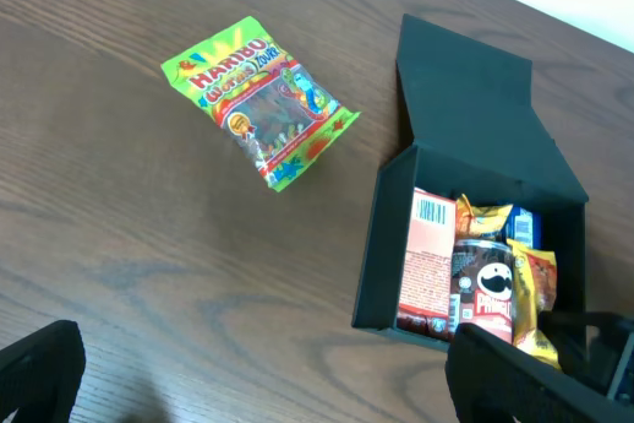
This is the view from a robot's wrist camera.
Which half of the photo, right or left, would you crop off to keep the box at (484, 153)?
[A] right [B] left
[B] left
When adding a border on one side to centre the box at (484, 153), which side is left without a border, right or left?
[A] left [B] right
[A] left
